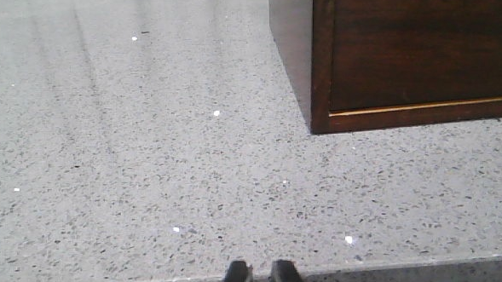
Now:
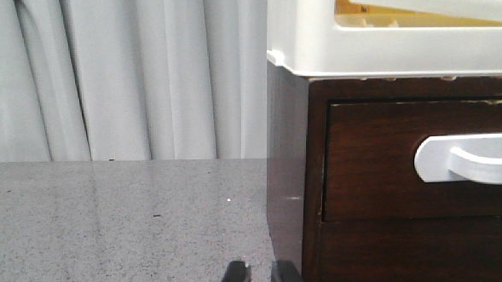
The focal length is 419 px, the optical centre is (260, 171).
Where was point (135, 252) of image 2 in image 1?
[122, 61]
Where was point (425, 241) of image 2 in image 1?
out of view
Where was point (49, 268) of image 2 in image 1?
[28, 77]
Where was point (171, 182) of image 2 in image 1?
[161, 6]
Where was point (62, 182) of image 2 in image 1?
[39, 12]
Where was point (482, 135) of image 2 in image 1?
out of view
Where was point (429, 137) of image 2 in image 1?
out of view
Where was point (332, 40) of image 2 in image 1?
out of view
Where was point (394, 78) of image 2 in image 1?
out of view
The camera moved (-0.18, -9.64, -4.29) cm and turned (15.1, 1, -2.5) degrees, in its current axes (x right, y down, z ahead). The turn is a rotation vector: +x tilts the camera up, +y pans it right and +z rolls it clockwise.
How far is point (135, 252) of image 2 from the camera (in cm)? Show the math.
Same point in image 1: (122, 61)
Lens distortion: small
Corrected for the turn = (122, 61) rotated by (-15.1, -1, 2.5) degrees = (121, 168)
Disparity in y = 168 − 252 = -84 px
Pixels from centre = 168 − 171 = -3 px
Depth = (focal length × move down − pixels from centre × move ahead) / disparity = (419 × (-9.64) − (-3) × (-4.29)) / (-84) = (-4039.16 − 12.87) / (-84) = -4052.03 / (-84) = 48.2 cm
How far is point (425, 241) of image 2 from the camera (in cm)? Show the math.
Same point in image 1: out of view, so can't triangulate
Depth ≈ 29.0 cm
